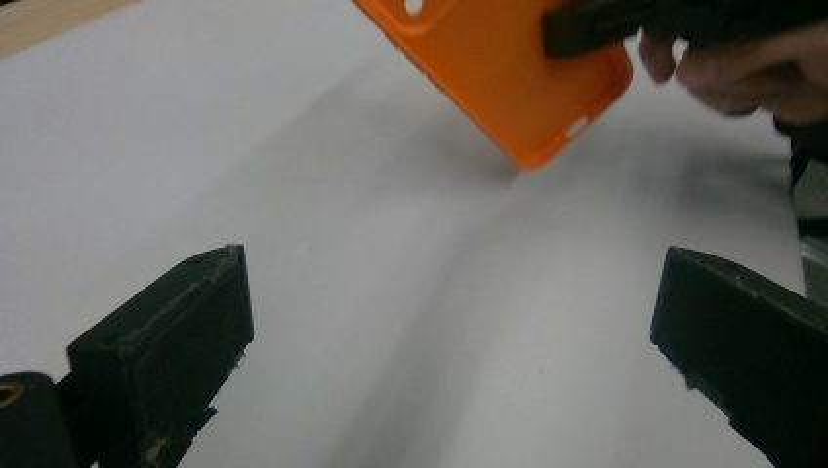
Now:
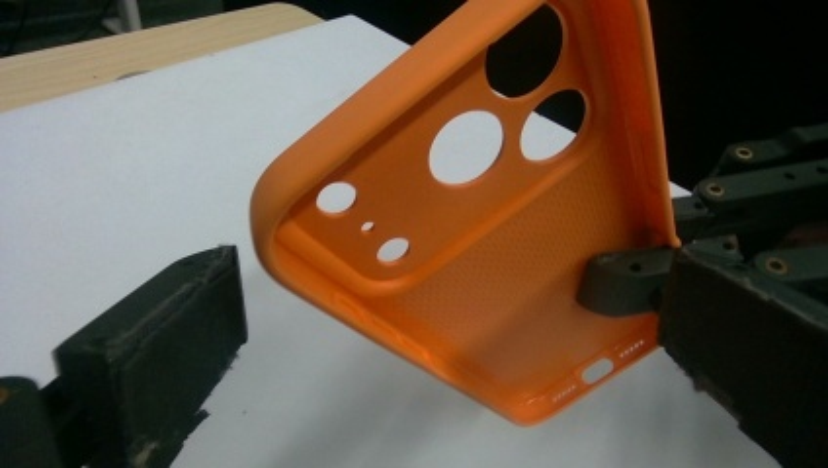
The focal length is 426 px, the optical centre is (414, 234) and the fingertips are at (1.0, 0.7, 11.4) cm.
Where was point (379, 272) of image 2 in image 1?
[409, 19]
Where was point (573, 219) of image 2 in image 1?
out of view
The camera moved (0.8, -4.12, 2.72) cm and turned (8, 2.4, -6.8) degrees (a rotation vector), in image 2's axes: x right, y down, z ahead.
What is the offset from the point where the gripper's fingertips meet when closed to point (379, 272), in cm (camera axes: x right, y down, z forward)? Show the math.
Same point in image 1: (409, 19)
Lens distortion: small
Without the rotation = (409, 19) rotated by (-8, -2.4, 6.8) degrees = (413, 89)
Shift in y = 89 − 272 = -183 px
Pixels from centre = 89 − 234 = -145 px
Depth = (focal length × move down − pixels from centre × move ahead) ÷ shift = (426 × (-4.12) − (-145) × 2.72) ÷ (-183) = (-1755.12 − (-394.4)) ÷ (-183) = -1360.72 ÷ (-183) = 7.4 cm
Right of the camera = (x − centre x) × depth ÷ focal length = (379 − 414) × 7.4 ÷ 426 = -0.6 cm
Down from the camera = (y − centre y) × depth ÷ focal length = (272 − 234) × 7.4 ÷ 426 = 0.7 cm
From the fingertips = (right, down, depth) − fingertips = (-0.6, 0.7, 7.4) − (1.0, 0.7, 11.4) = (-1.6, 0.0, -4.0) cm
Between the fingers? maybe
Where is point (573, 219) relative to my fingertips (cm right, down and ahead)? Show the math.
Same point in image 1: out of view, so can't triangulate
Estimated depth ≈ 9.5 cm
Right of the camera = (x − centre x) × depth ÷ focal length = (573 − 414) × 9.5 ÷ 426 = 3.5 cm
Down from the camera = (y − centre y) × depth ÷ focal length = (219 − 234) × 9.5 ÷ 426 = -0.3 cm
From the fingertips = (right, down, depth) − fingertips = (3.5, -0.3, 9.5) − (1.0, 0.7, 11.4) = (2.5, -1.0, -1.9) cm
Between the fingers? maybe
